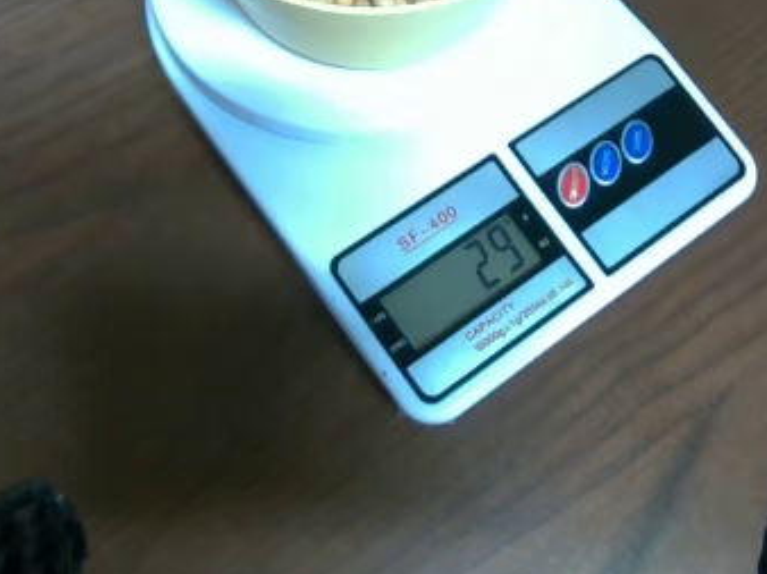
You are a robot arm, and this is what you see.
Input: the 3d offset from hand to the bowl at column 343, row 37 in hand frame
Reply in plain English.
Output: 2.3 cm to the left, 3.9 cm up and 14.6 cm forward to reach the bowl.
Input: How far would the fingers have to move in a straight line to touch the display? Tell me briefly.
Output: Close to 15.0 cm.
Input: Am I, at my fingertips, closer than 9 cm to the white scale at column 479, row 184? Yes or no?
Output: No.
